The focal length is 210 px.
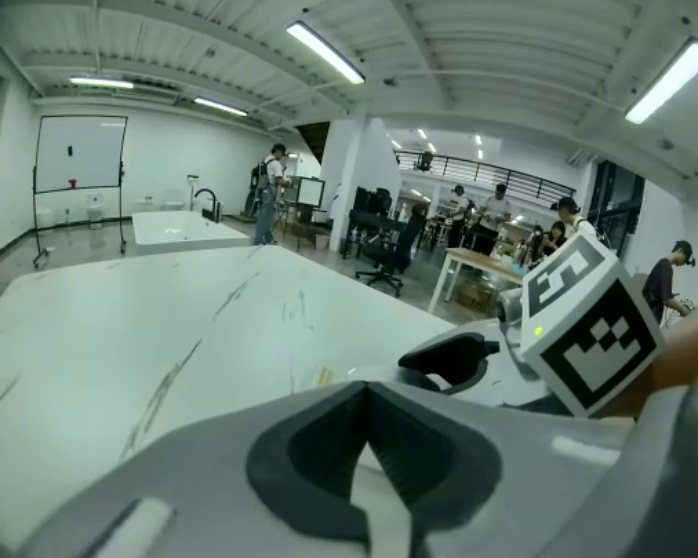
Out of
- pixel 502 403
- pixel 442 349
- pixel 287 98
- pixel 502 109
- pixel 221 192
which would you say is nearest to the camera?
pixel 502 403

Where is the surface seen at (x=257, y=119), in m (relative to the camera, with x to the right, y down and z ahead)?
(-2.453, -4.158, 4.427)

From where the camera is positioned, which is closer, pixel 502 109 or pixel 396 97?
pixel 502 109

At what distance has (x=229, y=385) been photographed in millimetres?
178

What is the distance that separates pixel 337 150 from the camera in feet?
13.170

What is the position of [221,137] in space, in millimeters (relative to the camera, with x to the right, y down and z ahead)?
(-3271, -3562, 4228)

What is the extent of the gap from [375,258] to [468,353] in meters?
2.490

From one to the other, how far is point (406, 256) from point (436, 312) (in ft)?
2.603

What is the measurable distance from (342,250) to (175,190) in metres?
4.293

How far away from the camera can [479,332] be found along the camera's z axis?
0.573 feet

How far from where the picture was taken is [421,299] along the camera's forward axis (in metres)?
2.625

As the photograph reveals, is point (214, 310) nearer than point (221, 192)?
Yes

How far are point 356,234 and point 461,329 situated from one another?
366.5cm

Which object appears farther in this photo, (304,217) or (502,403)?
(304,217)

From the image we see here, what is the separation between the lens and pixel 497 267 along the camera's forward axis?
1521mm

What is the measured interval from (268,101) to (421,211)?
389.9 centimetres

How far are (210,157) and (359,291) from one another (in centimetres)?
602.7

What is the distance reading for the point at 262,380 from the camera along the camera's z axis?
0.634 feet

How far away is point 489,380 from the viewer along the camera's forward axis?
11.7 centimetres

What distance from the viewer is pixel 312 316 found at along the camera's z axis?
0.331m

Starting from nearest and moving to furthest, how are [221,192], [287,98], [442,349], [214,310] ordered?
[442,349] < [214,310] < [287,98] < [221,192]

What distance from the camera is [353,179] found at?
3.697 m

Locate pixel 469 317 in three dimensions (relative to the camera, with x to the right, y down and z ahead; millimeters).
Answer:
(1507, 491, 2341)
